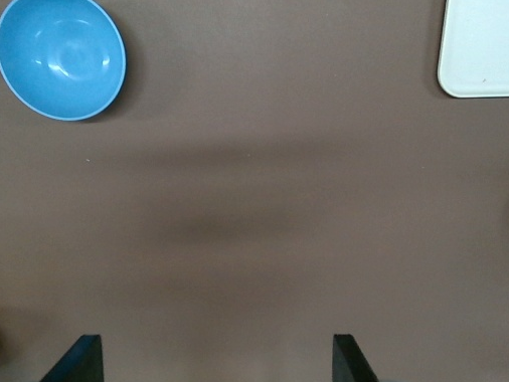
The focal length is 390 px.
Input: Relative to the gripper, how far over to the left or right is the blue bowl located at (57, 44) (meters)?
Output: 0.203 m to the left
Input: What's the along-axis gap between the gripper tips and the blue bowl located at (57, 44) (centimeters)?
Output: 29.8 cm
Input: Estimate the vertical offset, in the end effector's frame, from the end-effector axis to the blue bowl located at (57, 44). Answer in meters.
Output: 0.210 m up
